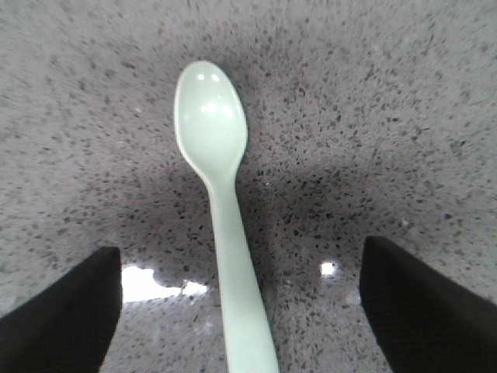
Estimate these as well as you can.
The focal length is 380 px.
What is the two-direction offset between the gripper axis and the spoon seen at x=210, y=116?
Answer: 13 millimeters to the left, 31 millimeters up
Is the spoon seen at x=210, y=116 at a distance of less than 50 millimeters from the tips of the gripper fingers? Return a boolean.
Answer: False
